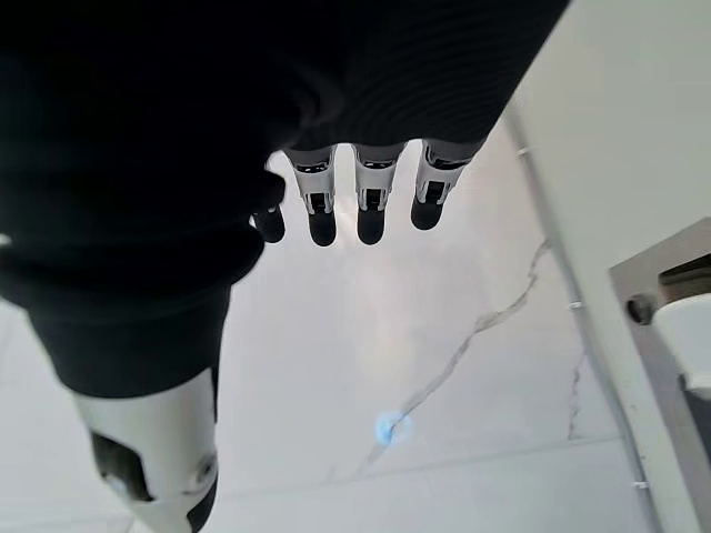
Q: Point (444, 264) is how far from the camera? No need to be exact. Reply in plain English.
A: About 488 mm.
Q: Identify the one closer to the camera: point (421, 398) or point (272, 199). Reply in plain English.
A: Going with point (272, 199).
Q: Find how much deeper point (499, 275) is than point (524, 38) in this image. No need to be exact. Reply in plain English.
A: Around 409 mm deeper.
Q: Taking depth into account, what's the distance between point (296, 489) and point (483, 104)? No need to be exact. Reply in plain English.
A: They're about 452 mm apart.
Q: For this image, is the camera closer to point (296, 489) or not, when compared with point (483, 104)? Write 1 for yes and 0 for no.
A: 0
